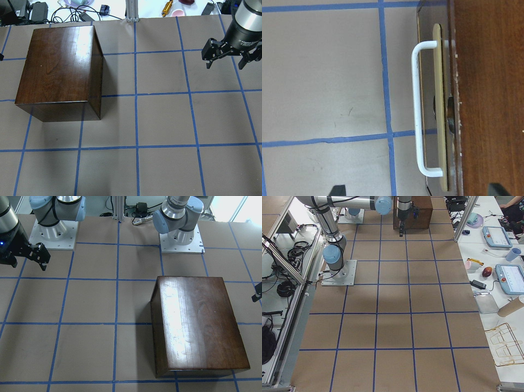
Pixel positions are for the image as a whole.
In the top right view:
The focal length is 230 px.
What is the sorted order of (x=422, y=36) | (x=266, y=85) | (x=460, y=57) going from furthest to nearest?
1. (x=266, y=85)
2. (x=422, y=36)
3. (x=460, y=57)

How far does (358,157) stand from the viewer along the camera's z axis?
0.438m

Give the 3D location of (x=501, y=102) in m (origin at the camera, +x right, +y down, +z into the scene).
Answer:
(0.107, 0.005, 0.227)

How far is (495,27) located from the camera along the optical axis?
0.734 feet

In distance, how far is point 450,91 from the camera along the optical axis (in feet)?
0.789

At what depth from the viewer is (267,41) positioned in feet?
1.378

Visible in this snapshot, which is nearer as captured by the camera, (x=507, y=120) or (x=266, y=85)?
(x=507, y=120)

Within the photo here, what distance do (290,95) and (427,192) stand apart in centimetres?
31.4

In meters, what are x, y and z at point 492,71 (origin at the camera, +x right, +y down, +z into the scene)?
(0.097, -0.026, 0.225)

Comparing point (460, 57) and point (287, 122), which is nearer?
point (460, 57)

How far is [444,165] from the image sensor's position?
0.271 meters

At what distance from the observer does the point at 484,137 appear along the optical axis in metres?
0.227

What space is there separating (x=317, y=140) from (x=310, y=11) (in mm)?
234

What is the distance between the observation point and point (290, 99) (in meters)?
0.427

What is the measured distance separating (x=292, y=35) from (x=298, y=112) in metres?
0.138

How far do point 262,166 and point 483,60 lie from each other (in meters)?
0.421

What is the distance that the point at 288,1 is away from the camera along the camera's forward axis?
419mm
